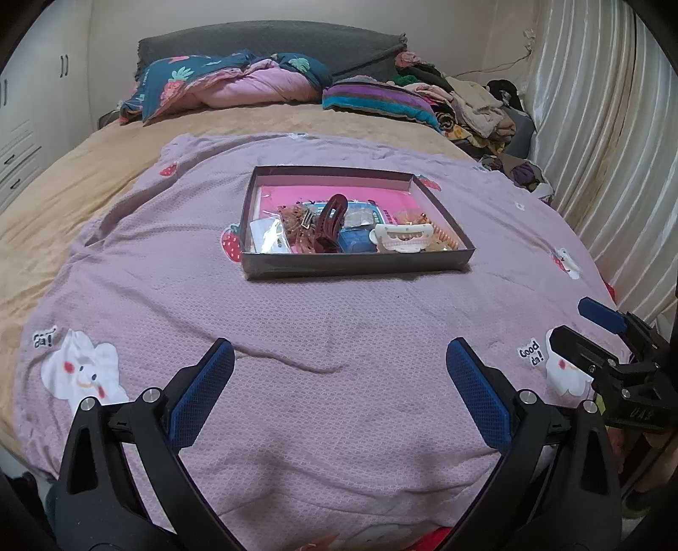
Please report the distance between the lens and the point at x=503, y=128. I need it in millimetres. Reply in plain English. From the lens, the point at x=503, y=128 is about 1418 mm away.
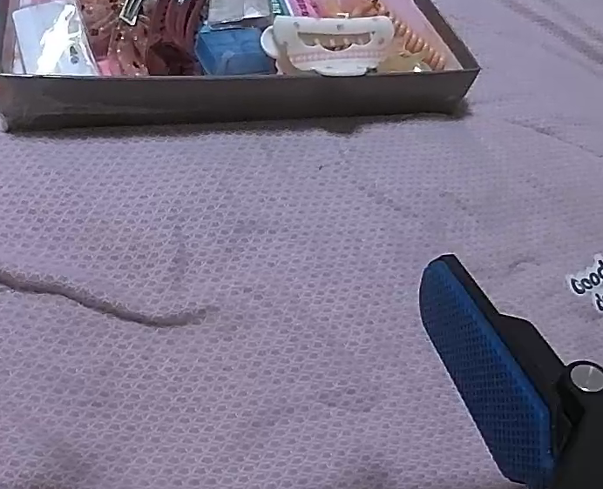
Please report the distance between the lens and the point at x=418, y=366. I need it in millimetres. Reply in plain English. From the lens, the point at x=418, y=366 is about 243 mm away.
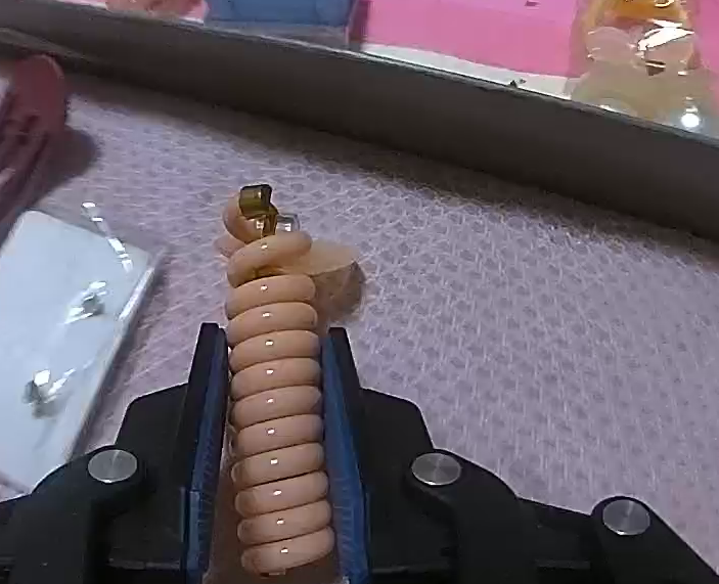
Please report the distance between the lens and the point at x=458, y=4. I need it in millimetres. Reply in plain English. From the lens, the point at x=458, y=4 is about 187 mm away.
